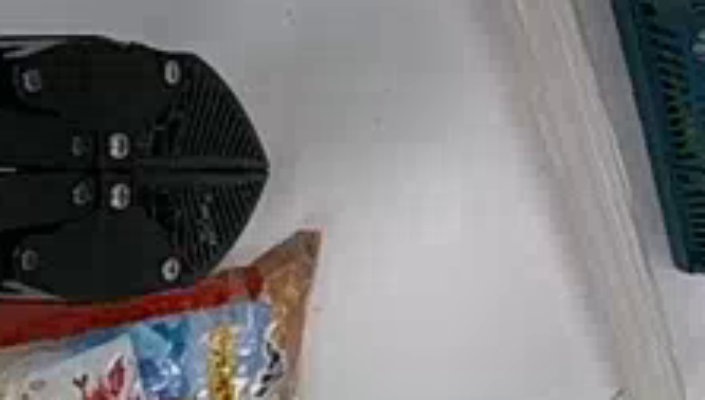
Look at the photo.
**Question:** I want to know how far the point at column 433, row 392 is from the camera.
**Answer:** 341 millimetres

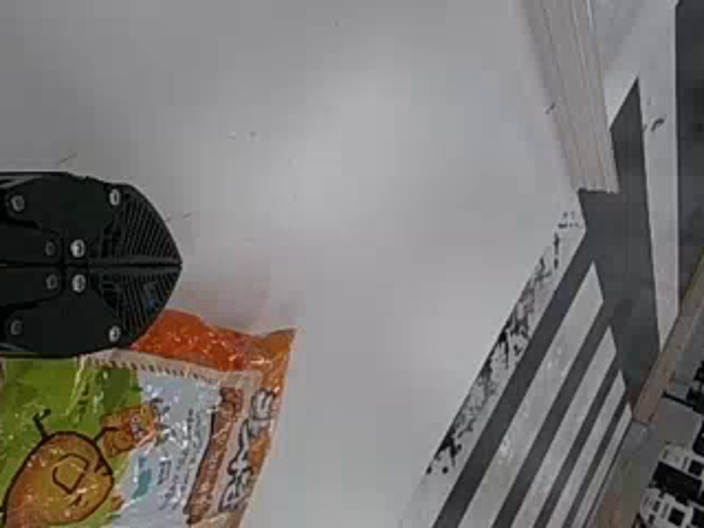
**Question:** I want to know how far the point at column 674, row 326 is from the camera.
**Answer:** 5779 millimetres

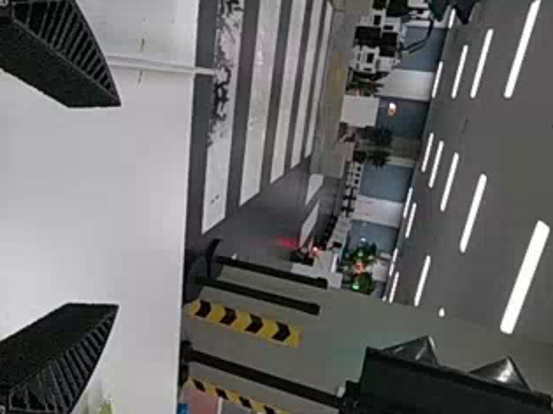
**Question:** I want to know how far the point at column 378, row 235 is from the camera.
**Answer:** 14639 millimetres

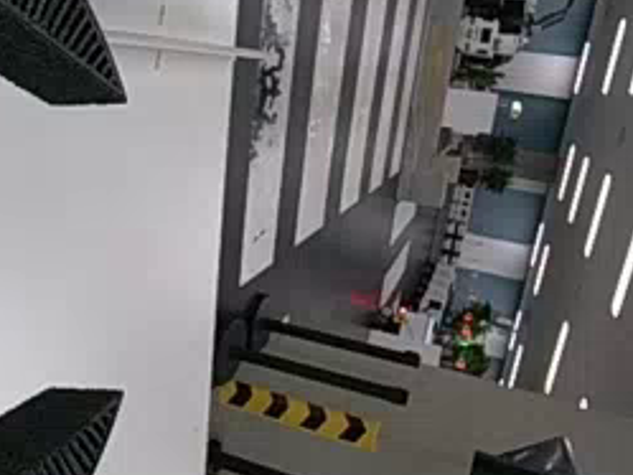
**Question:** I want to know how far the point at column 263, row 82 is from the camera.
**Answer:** 2452 millimetres

